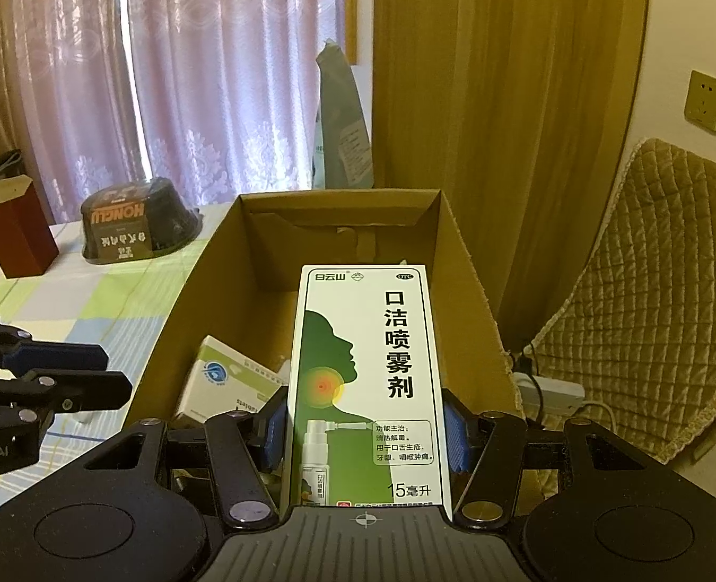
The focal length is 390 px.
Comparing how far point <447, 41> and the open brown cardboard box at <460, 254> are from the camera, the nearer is the open brown cardboard box at <460, 254>.
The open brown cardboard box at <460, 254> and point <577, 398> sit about 51 centimeters from each other.
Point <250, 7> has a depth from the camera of 107 centimeters.
